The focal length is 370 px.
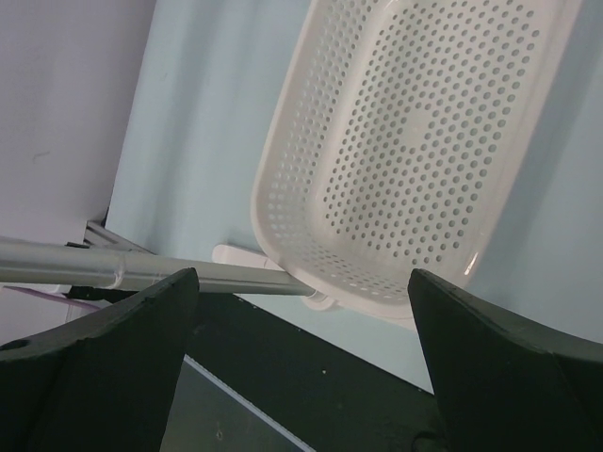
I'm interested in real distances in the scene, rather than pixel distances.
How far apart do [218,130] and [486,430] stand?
570 millimetres

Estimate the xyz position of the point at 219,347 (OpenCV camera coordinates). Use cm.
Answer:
(-12.6, 17.5, 53.6)

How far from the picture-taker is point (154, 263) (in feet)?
0.797

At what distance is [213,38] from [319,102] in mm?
318

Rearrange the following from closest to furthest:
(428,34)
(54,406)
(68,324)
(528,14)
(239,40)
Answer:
(54,406)
(68,324)
(528,14)
(428,34)
(239,40)

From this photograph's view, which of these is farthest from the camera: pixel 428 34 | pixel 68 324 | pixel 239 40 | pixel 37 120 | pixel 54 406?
pixel 37 120

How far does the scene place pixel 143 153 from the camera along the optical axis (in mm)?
718

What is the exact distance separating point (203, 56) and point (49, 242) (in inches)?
20.22

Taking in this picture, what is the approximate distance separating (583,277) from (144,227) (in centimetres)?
66.0

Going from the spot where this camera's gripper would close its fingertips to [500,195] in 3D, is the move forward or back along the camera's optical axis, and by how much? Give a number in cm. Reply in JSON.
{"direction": "forward", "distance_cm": 10.8}

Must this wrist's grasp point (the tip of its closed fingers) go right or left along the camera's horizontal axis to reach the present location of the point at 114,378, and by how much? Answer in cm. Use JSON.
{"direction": "left", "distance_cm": 4.3}

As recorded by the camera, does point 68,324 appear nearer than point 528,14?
Yes

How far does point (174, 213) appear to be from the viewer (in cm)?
63.5

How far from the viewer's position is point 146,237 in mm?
681

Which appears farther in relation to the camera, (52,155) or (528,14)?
(52,155)

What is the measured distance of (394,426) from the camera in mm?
373

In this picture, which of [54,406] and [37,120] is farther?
[37,120]

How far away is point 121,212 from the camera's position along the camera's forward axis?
75.0 centimetres

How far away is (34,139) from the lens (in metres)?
0.713

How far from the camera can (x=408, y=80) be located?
1.298 ft

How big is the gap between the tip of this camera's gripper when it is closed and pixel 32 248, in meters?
0.148

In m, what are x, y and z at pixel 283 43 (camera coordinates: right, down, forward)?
(-0.032, -0.261, 0.518)

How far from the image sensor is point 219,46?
607 mm

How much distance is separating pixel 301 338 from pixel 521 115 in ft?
1.094

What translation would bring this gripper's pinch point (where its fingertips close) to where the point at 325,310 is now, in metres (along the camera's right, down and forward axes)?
(0.024, 0.076, 0.267)

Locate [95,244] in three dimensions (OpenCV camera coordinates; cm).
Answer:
(-45.7, 3.5, 79.5)

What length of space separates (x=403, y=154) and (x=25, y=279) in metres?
0.338
